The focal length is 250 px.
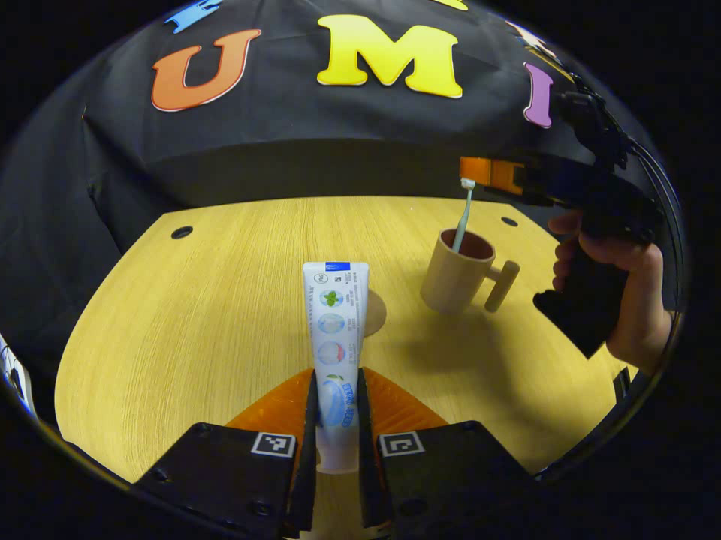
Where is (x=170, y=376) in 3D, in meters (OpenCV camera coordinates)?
(-0.206, 0.131, 0.176)

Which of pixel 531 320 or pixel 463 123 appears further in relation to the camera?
pixel 463 123

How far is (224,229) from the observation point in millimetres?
425

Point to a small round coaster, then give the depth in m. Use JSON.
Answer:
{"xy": [375, 313], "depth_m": 0.285}

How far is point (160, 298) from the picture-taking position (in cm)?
26.0

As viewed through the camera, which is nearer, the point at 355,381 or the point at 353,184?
the point at 355,381

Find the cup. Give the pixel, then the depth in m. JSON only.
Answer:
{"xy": [455, 274], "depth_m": 0.258}

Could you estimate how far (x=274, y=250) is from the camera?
14.86 inches

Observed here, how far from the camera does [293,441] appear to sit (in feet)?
0.200

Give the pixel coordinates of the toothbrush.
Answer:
[463,220]

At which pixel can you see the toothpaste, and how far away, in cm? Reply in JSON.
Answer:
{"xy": [336, 337], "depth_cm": 11.9}

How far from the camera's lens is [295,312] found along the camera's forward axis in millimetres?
277

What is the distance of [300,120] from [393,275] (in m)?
0.428

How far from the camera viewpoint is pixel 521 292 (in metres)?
0.335

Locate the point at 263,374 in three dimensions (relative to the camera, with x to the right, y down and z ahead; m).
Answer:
(-0.095, 0.119, 0.205)

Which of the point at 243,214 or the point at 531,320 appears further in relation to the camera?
the point at 243,214

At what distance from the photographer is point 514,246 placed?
453 mm

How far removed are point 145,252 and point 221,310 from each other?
294 millimetres

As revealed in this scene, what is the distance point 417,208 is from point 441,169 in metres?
0.156

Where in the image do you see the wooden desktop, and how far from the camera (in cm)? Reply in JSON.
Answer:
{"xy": [200, 315], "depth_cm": 25.2}

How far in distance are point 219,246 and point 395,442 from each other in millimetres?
428

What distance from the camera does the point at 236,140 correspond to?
0.415 meters
